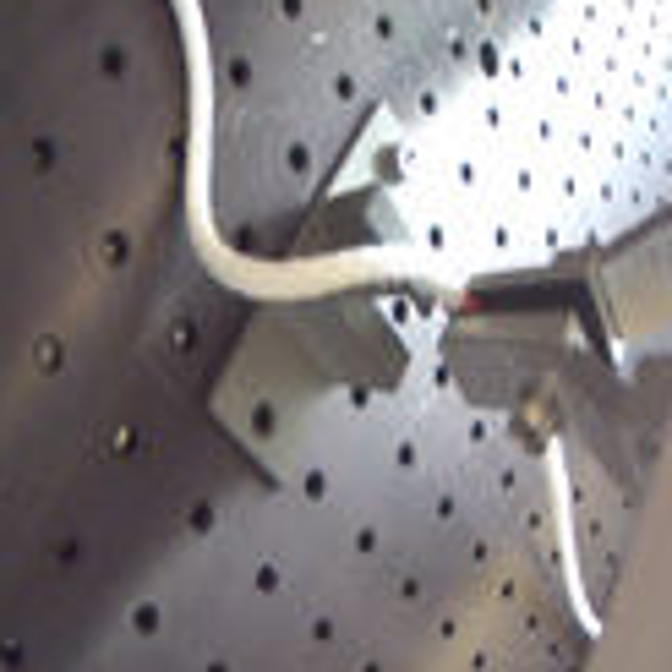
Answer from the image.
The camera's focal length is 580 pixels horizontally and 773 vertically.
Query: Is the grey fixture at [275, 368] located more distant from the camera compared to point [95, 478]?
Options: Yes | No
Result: Yes
